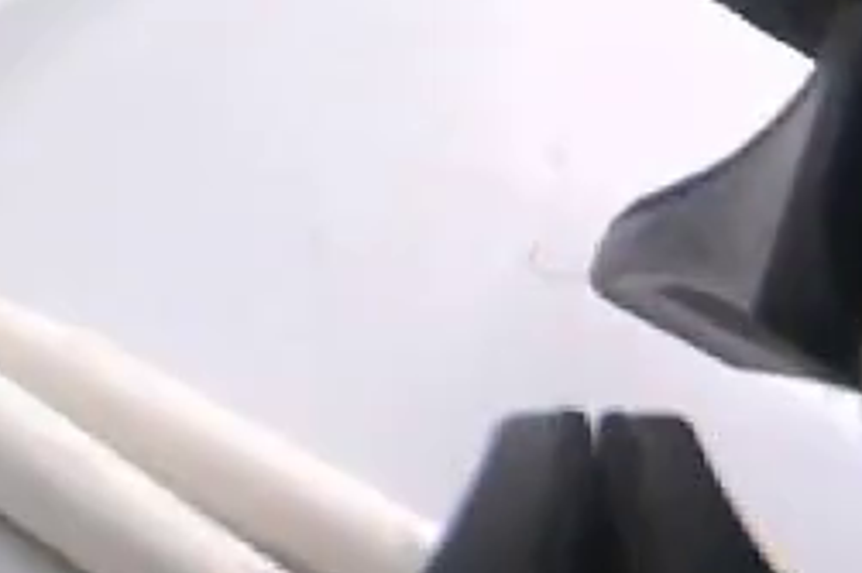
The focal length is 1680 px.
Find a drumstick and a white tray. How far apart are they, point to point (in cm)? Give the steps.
Drumstick: at (314, 516), depth ≈ 26.2 cm
White tray: at (303, 138), depth ≈ 30.6 cm
Offset across the image ≈ 5.8 cm
Depth offset = 30.6 - 26.2 = 4.4 cm
Total distance = √(offset across the image² + depth offset²) = √(5.8² + 4.4²) = 7.3 cm
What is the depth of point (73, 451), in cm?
25.8
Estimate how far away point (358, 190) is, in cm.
30.2
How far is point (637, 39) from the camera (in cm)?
34.4
